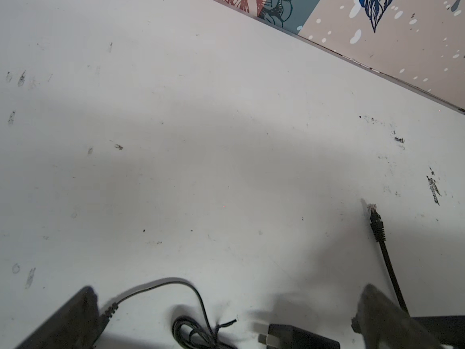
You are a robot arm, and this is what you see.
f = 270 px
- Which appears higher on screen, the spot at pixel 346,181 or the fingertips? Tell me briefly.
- The spot at pixel 346,181 is higher in the picture.
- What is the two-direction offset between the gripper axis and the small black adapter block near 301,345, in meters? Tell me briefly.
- It's 0.060 meters right and 0.138 meters down.
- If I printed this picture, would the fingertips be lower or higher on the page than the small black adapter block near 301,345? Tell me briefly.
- In the picture, the fingertips appear higher than the small black adapter block near 301,345.
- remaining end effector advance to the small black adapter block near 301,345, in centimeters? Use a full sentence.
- Along the gripper's pointing direction, the small black adapter block near 301,345 lies ahead of the fingertips by 6.0 centimeters.
